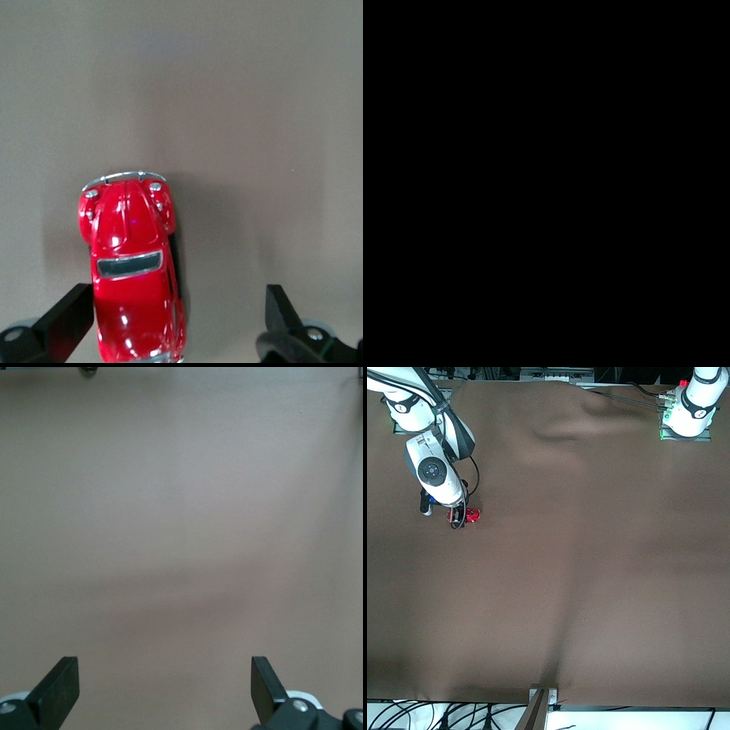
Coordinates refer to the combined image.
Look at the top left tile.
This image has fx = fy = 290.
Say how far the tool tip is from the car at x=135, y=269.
Something like 4.2 cm.
